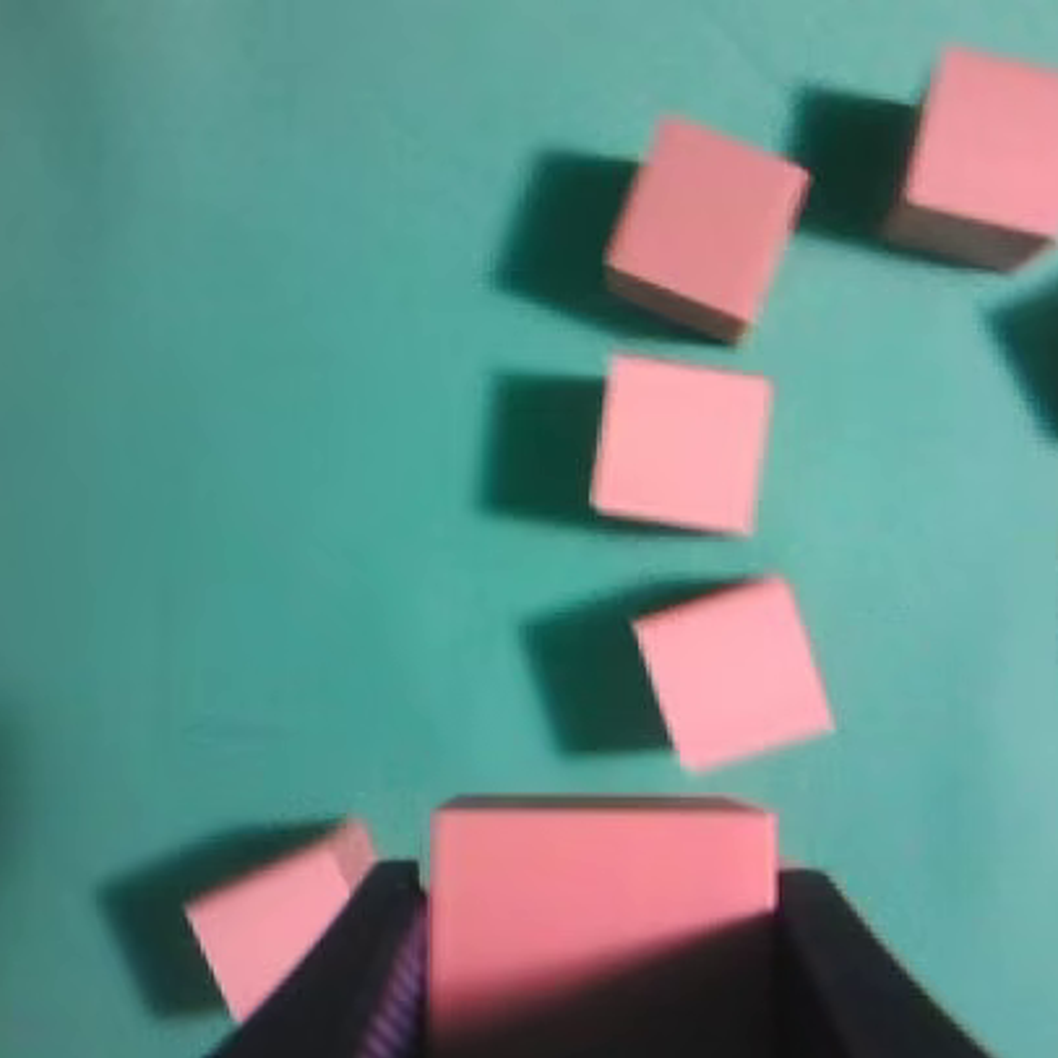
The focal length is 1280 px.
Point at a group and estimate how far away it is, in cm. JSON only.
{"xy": [681, 444], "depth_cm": 24.5}
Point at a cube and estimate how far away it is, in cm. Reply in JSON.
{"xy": [598, 986], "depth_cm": 10.9}
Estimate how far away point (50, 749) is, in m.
0.28
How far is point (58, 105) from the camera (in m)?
0.28
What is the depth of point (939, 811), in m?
0.27
